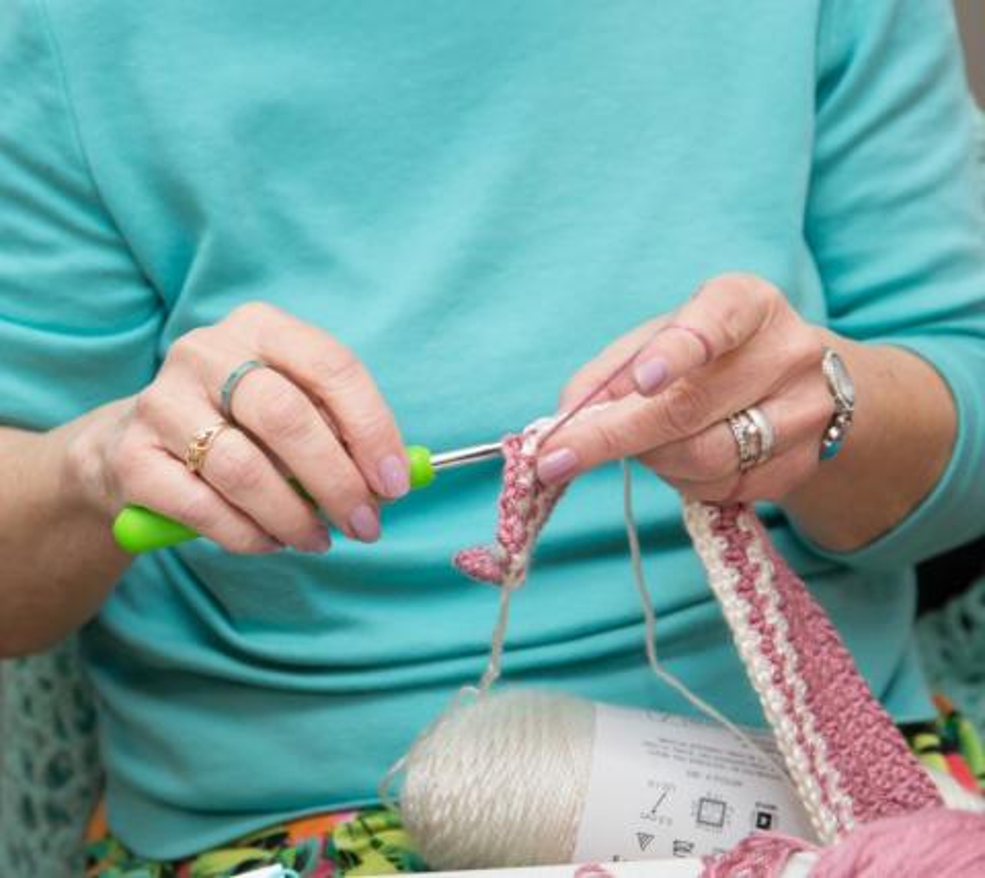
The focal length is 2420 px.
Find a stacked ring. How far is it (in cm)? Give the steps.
Location: (752, 437)
Edges: (747, 409), (756, 464)
Size in the image = sqrt((756 - 747)**2 + (464 - 409)**2) = 56 px
Actual size ~ 1.9 cm
Distance from the camera = focal length * actual size / size in the image = 2420 * 1.9 / 56 = 82.1 cm
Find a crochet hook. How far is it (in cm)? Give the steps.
Location: (175, 532)
Edges: (113, 536), (499, 446)
Size in the image = sqrt((499 - 113)**2 + (536 - 446)**2) = 396 px
Actual size ~ 13.1 cm
Distance from the camera = focal length * actual size / size in the image = 2420 * 13.1 / 396 = 80.1 cm
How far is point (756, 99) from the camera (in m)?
0.951
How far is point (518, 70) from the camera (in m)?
0.935
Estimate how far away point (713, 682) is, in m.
0.937
